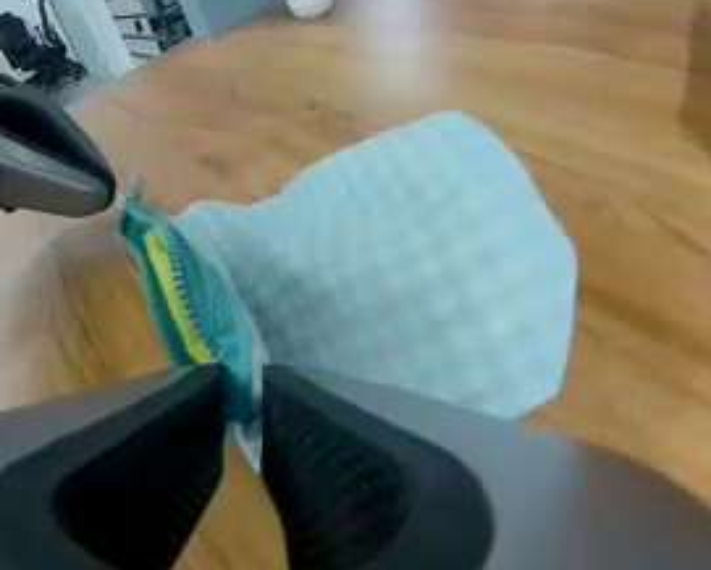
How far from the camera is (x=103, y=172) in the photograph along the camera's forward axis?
18.9 centimetres

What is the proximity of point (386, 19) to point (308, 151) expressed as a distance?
0.823 ft

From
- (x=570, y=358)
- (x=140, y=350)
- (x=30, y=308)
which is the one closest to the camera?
(x=570, y=358)

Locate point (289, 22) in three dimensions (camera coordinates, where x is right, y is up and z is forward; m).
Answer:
(-0.074, 0.342, 0.440)

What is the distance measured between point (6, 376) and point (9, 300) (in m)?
0.066

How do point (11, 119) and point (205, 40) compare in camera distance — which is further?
point (205, 40)

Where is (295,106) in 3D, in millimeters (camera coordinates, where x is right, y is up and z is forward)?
(-45, 141, 292)

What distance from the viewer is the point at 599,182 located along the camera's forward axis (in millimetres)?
197

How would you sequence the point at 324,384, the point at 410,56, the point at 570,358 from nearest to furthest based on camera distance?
the point at 324,384
the point at 570,358
the point at 410,56

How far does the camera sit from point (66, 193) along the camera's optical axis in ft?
0.559

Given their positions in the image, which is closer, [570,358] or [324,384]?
[324,384]

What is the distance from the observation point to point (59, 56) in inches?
117.44

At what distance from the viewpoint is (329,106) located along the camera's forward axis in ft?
0.926

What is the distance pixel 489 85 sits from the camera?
10.51 inches

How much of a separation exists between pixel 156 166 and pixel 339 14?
1.062 ft

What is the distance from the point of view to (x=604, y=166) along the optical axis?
20.2 centimetres

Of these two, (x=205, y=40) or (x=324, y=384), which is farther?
(x=205, y=40)

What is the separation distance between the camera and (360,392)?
0.316ft

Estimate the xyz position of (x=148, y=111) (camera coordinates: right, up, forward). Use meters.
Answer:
(-0.213, 0.174, 0.344)

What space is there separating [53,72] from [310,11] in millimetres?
4582

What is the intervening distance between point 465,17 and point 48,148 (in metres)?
0.405

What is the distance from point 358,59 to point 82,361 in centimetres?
32.6

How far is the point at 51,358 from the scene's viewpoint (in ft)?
0.575
